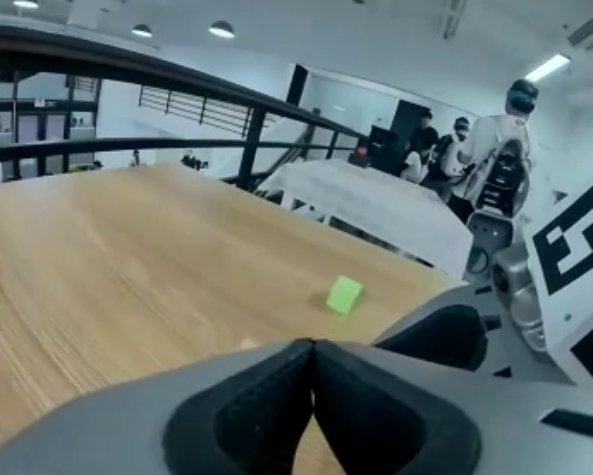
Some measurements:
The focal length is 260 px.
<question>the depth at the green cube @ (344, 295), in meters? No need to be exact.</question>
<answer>0.3 m</answer>
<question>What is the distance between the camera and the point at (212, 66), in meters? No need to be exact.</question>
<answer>5.3 m</answer>
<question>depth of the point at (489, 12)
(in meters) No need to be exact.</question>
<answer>2.4 m</answer>
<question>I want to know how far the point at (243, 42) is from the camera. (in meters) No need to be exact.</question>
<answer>4.6 m</answer>
